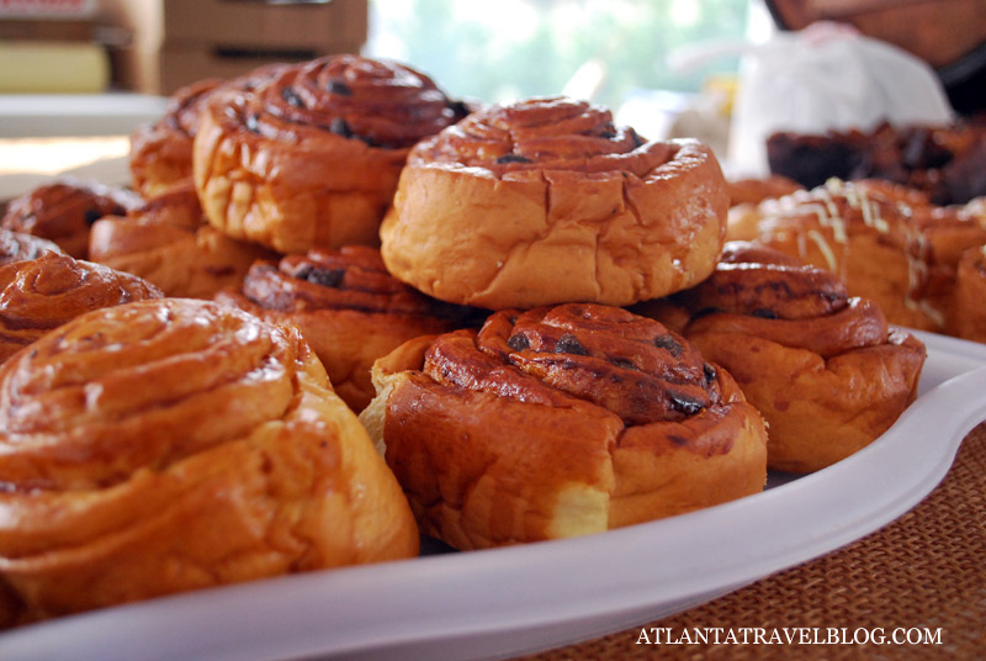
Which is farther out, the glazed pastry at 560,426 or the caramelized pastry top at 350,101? The caramelized pastry top
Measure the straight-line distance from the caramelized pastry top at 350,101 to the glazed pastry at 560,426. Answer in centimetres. About 16.2 cm
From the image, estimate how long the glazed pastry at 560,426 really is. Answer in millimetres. About 112 mm
